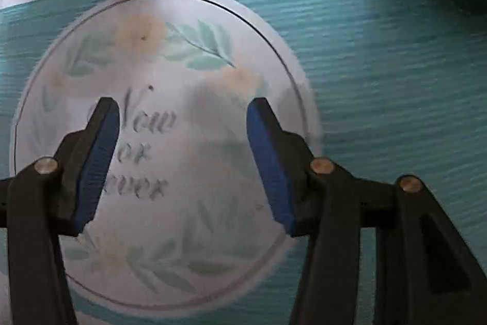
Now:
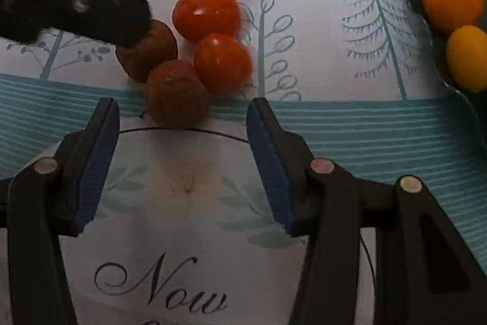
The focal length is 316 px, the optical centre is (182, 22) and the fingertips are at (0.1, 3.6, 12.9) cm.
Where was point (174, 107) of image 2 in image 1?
out of view
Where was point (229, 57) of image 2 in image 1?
out of view
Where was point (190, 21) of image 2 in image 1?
out of view
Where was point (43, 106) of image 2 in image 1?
[50, 13]
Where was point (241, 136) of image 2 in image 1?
out of view
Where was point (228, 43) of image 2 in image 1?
out of view
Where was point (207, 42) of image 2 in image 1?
out of view
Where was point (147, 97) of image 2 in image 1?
out of view
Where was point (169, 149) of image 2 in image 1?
[128, 13]
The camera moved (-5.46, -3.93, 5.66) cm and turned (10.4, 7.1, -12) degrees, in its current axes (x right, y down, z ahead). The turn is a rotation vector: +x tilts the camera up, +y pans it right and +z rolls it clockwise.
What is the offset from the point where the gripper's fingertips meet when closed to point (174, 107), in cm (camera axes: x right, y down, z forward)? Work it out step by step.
In image 1: out of view, so can't triangulate
Depth by eye ~ 13.4 cm
Right of the camera = (x - centre x) * depth / focal length = (174 - 182) * 13.4 / 316 = -0.3 cm
Down from the camera = (y - centre y) * depth / focal length = (107 - 22) * 13.4 / 316 = 3.6 cm
From the fingertips = (right, down, depth) - fingertips = (-0.3, 3.6, 13.4) - (0.1, 3.6, 12.9) = (-0.4, 0.0, 0.5) cm
If I closed now, would that point be between the fingertips? yes
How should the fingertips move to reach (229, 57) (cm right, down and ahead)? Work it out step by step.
In image 1: out of view, so can't triangulate
Depth by eye ~ 14.3 cm
Right of the camera = (x - centre x) * depth / focal length = (229 - 182) * 14.3 / 316 = 2.1 cm
Down from the camera = (y - centre y) * depth / focal length = (57 - 22) * 14.3 / 316 = 1.6 cm
From the fingertips = (right, down, depth) - fingertips = (2.1, 1.6, 14.3) - (0.1, 3.6, 12.9) = (2.0, -2.0, 1.4) cm
If I closed now, would that point be between the fingertips? no
